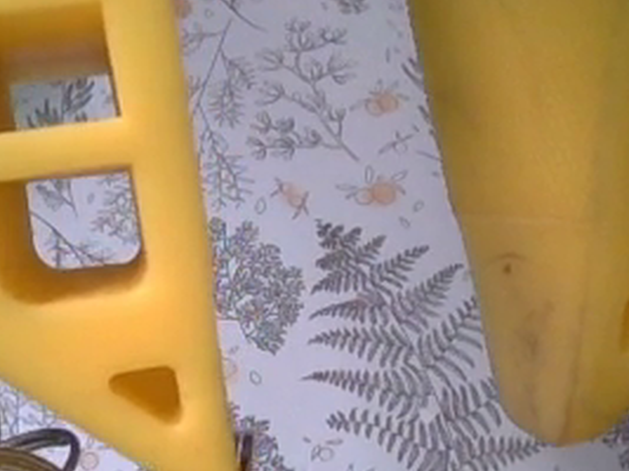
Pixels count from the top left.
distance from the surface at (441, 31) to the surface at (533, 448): 330 mm
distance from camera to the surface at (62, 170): 62 mm
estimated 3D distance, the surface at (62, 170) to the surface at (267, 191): 398 mm
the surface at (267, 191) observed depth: 460 mm
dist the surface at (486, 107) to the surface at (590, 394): 28 mm
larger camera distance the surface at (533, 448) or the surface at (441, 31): the surface at (533, 448)
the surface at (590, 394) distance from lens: 81 mm
